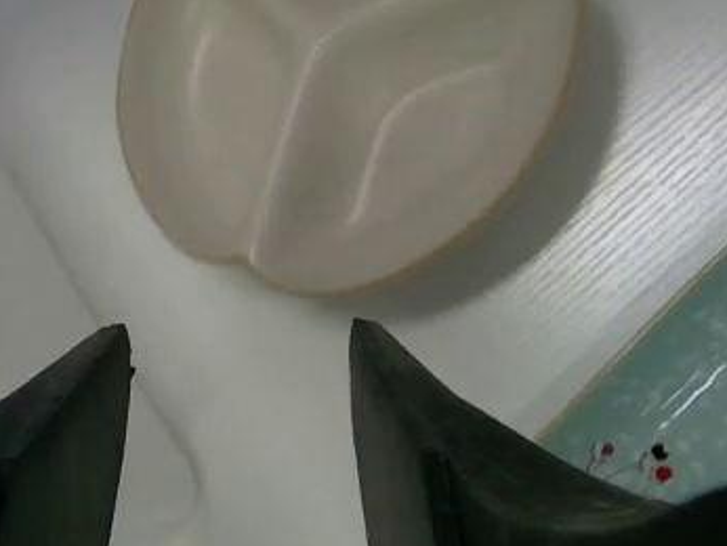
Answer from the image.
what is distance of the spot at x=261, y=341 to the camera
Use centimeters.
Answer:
36.4
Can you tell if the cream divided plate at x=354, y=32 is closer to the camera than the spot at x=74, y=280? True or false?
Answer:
True
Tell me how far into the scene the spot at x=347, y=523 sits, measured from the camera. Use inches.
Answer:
13.2
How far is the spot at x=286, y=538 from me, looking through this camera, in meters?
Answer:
0.345
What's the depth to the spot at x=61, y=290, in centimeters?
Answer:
39.2
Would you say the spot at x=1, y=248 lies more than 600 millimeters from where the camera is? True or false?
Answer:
False
